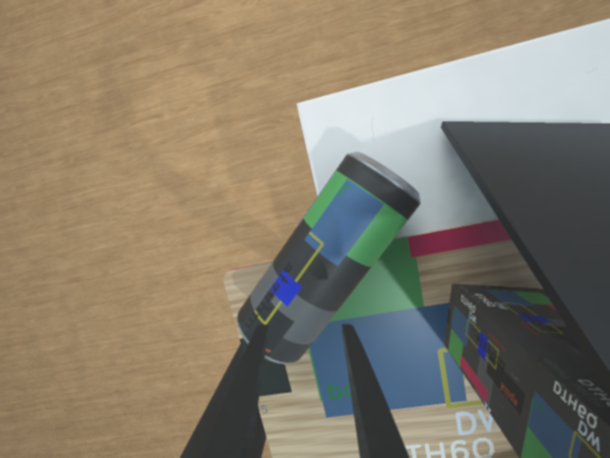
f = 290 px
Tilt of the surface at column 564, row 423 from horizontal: 90°
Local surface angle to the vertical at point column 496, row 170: 31°
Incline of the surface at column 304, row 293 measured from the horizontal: 3°
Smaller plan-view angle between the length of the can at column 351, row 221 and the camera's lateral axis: 56°
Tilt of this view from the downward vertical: 12°
